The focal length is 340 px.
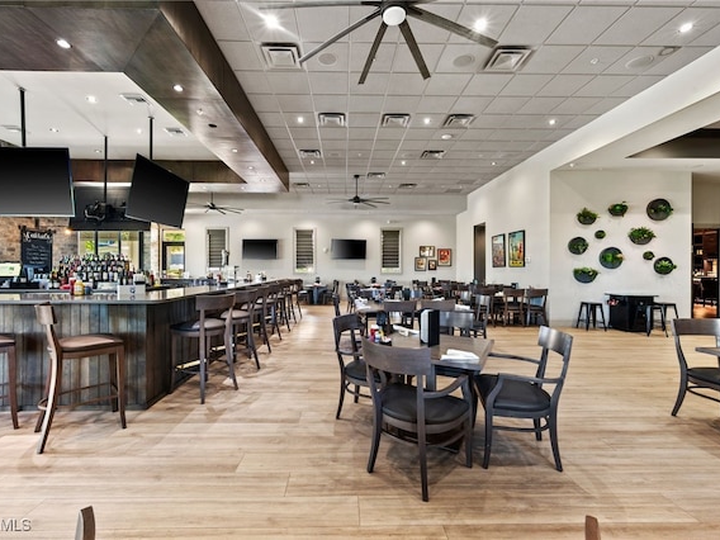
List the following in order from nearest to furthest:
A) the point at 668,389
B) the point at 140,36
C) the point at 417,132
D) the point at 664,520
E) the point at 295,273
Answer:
the point at 664,520 → the point at 140,36 → the point at 668,389 → the point at 417,132 → the point at 295,273

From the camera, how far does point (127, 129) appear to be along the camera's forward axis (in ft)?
21.1

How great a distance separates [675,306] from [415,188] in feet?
23.4

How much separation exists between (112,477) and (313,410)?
1.59m

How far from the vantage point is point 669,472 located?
7.80 feet

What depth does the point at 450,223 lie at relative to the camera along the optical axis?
45.0ft

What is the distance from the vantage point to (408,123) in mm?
6177

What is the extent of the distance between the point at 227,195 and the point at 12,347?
9.99m

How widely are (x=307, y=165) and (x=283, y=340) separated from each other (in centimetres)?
459

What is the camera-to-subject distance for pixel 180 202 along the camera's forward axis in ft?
19.2

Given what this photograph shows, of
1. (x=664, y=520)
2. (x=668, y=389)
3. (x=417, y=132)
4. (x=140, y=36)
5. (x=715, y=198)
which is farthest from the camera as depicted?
(x=715, y=198)

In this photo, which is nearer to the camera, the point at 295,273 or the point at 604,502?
the point at 604,502

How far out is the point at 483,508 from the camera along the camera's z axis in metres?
1.97

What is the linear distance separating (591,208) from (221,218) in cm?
1177

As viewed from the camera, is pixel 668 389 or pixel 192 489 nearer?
pixel 192 489

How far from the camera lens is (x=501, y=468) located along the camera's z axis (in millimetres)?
2368

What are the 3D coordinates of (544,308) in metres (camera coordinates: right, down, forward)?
(4.11, 0.86, 7.76)

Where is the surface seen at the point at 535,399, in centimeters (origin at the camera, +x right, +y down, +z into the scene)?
(118, 87, 234)

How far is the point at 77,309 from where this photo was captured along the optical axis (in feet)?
10.4

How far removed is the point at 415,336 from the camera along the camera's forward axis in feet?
9.73

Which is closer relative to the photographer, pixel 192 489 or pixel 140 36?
pixel 192 489

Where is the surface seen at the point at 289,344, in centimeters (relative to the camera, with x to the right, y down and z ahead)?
(-126, 131, 601)

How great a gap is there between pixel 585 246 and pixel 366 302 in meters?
5.47
